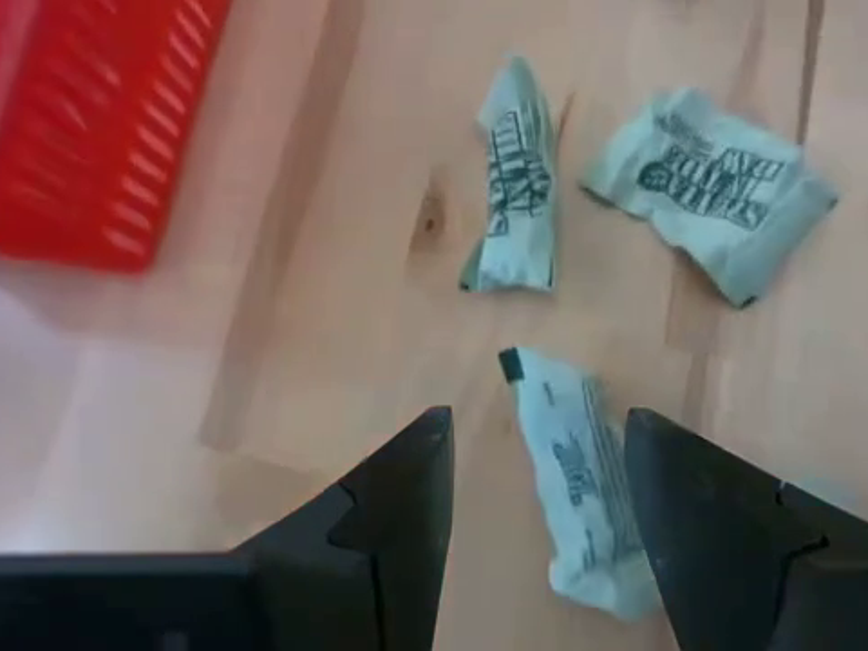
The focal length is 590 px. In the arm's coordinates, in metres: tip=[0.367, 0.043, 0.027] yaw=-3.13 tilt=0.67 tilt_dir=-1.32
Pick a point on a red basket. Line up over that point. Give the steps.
Red basket: at (55, 84)
Spot straight below the gripper: (550, 443)
Offset right in the image ≈ -0.097 m
Offset up in the image ≈ 0.071 m
Image right, in the arm's axes = (cos(yaw), sin(yaw)) = (cos(-3.13), sin(-3.13)) = (-1.000, -0.012)
Image up, in the arm's axes = (-sin(yaw), cos(yaw)) = (0.012, -1.000)
Move = offset right × image right + offset up × image up = -0.097 × (-1.000, -0.012) + 0.071 × (0.012, -1.000) = (0.098, -0.070) m
Target = tip + move = (0.367, 0.043) + (0.098, -0.070) = (0.465, -0.027) m
Length of the move = √(0.098² + (-0.070)²) = 0.120 m
Lined up before the move (within 0.02 m)? 0.120 ≥ 0.02, so no
